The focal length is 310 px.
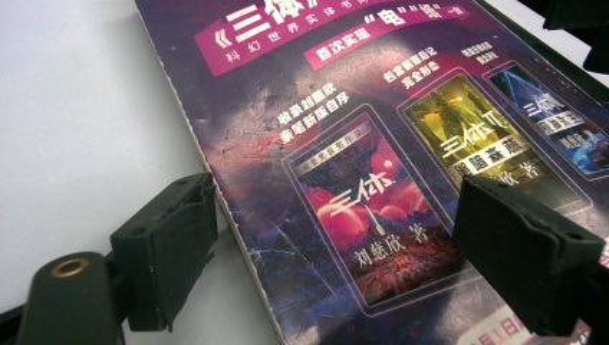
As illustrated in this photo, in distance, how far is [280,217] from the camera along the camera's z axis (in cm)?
11.6

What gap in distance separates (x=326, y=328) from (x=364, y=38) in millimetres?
146

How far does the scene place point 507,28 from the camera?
0.566 ft

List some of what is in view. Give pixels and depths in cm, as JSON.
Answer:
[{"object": "cover", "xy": [345, 130], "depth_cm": 14.2}]

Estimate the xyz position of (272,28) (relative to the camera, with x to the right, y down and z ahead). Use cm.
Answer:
(-1.9, -8.3, 17.8)

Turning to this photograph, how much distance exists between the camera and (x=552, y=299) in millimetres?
67

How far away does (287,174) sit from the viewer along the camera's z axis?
129 millimetres

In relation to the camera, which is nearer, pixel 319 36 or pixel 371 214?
pixel 371 214

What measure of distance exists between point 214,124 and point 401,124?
0.087m

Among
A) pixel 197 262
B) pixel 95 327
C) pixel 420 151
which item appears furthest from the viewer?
pixel 420 151

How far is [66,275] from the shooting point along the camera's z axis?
0.060 meters

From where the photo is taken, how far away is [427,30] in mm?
170

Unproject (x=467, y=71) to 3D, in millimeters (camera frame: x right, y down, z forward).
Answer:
(83, -52, 159)

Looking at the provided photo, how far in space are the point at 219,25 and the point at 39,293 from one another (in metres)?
0.161

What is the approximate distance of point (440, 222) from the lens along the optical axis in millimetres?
110

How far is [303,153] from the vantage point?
0.442 feet

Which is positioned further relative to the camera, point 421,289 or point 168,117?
point 168,117

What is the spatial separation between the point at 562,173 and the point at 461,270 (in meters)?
0.076
